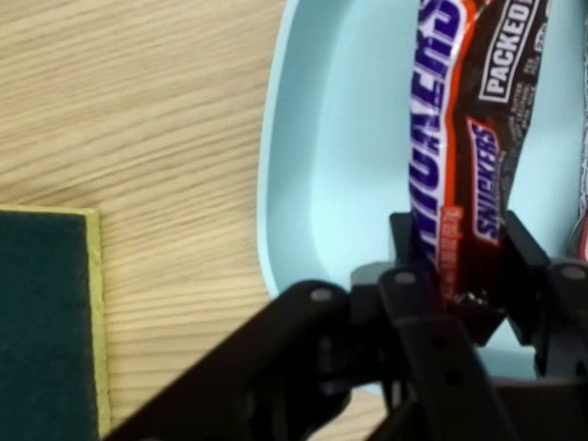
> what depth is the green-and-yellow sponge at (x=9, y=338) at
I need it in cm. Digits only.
25.2
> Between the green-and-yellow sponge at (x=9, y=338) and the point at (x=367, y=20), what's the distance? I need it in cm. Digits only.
19.1
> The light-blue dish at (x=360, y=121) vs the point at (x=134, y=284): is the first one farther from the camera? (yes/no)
No
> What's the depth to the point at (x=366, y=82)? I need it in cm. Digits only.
21.9
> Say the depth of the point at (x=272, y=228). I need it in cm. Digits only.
21.2
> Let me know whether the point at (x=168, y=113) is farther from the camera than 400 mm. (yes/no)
No
